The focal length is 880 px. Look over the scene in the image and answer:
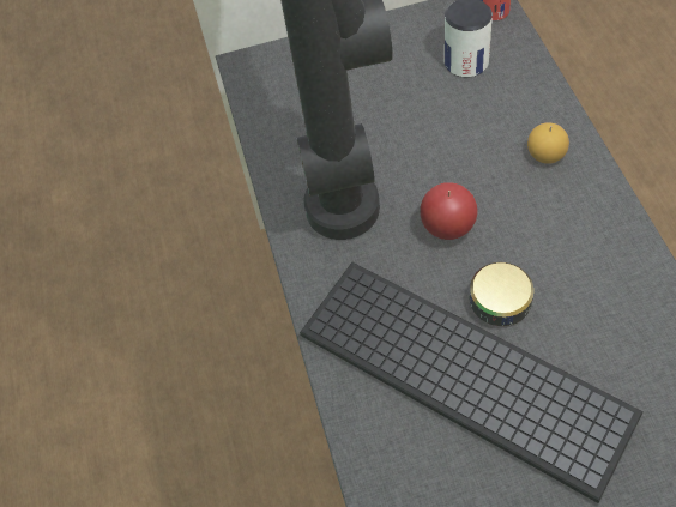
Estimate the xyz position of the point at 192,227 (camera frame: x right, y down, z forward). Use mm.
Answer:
(-374, -68, 2260)

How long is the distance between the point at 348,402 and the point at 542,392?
0.814 feet

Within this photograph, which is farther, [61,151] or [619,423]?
[61,151]

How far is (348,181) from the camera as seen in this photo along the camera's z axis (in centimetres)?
118.2

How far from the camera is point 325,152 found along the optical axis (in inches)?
45.36

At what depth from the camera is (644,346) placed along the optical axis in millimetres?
1144

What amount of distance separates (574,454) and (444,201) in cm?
37.5

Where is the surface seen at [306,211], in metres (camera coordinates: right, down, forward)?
(-0.046, -0.061, 1.273)

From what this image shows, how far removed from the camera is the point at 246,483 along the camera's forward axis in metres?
1.89

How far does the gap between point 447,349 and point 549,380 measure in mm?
136

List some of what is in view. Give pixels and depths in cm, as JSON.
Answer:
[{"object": "can", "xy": [501, 294], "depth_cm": 116.6}, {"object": "keyboard", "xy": [476, 380], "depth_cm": 112.3}]

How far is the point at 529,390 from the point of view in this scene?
3.638 feet

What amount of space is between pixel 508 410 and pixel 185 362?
3.647ft

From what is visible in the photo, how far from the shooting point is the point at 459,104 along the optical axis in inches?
55.01

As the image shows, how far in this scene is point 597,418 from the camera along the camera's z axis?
1.08 meters

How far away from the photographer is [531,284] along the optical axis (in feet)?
3.84

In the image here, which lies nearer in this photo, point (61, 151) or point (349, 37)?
point (349, 37)
